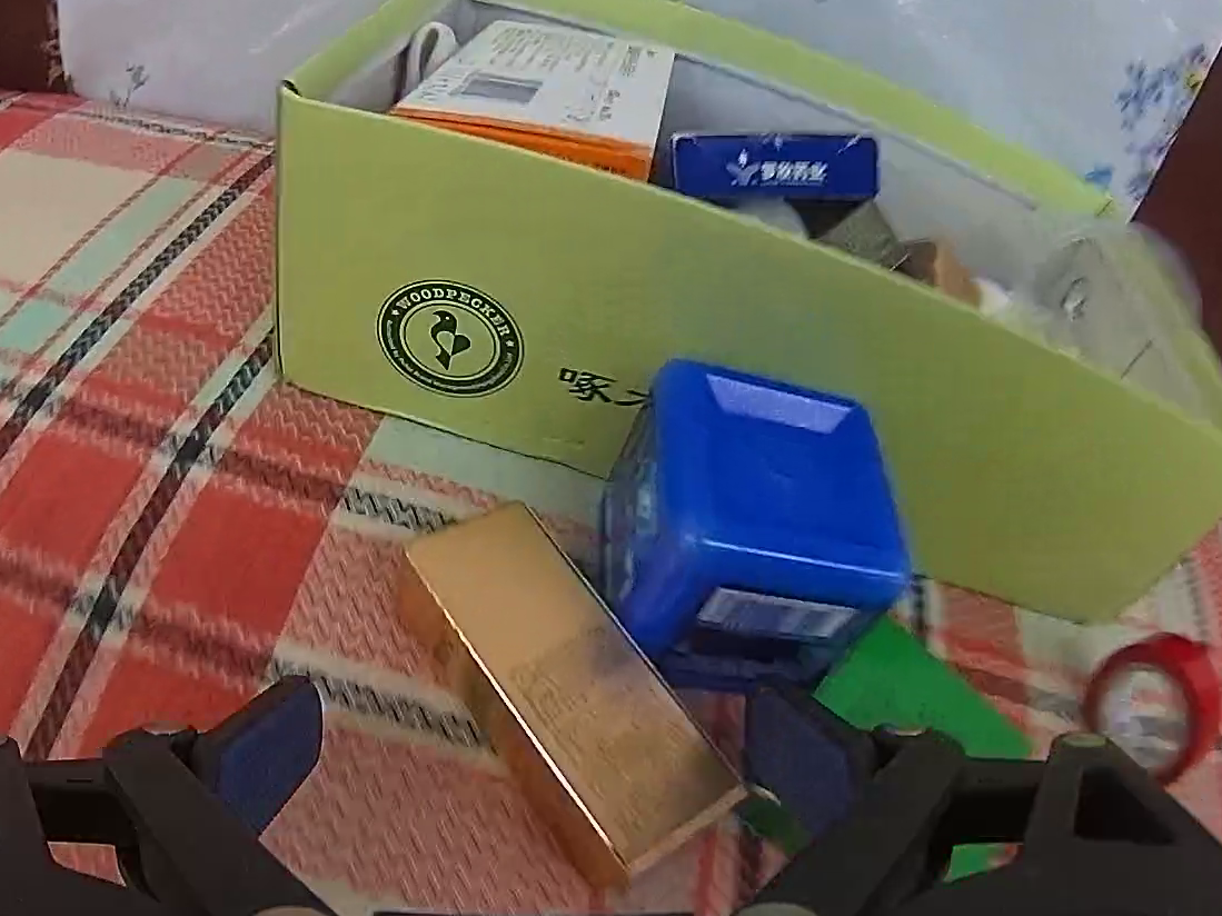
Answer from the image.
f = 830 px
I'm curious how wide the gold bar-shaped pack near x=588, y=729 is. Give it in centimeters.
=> 3.5 centimeters.
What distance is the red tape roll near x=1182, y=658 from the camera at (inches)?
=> 7.2 inches.
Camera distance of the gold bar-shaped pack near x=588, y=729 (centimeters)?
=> 15.5 centimeters.
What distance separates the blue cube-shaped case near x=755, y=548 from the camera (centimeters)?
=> 15.0 centimeters.
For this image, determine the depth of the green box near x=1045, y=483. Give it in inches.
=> 7.5 inches.
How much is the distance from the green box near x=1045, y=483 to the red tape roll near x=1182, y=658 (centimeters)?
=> 7.3 centimeters.
